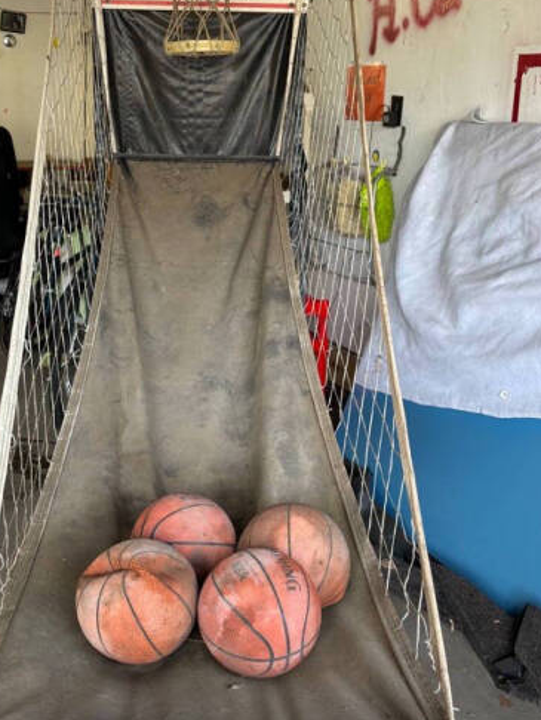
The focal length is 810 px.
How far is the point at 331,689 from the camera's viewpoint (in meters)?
1.42

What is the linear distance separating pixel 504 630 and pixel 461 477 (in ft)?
1.42

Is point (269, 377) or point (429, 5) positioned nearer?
point (269, 377)

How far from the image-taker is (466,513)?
2.32 metres

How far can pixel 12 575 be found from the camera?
164 centimetres

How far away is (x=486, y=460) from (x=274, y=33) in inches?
60.8

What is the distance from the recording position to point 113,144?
105 inches

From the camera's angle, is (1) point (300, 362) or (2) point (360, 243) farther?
(2) point (360, 243)

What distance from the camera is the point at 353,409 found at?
283 centimetres

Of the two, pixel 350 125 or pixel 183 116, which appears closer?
pixel 183 116

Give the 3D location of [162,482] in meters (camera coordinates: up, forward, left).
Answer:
(-0.31, 2.06, 0.27)

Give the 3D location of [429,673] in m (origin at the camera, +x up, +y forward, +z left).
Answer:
(-0.73, 1.96, -0.37)

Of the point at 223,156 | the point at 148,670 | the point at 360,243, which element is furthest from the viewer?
the point at 360,243

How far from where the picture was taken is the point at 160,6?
261 centimetres

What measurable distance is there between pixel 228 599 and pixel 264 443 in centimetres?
63

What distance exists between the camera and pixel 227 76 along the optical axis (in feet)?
8.90

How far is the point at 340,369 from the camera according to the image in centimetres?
316

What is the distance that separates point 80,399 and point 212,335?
421mm

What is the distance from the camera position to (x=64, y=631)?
4.94 feet

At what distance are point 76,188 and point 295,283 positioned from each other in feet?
4.61

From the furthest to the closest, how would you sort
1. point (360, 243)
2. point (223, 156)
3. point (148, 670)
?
point (360, 243), point (223, 156), point (148, 670)

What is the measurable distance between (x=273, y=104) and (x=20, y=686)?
2026 millimetres

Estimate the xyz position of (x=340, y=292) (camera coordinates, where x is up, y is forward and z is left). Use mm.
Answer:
(274, 3291, -279)
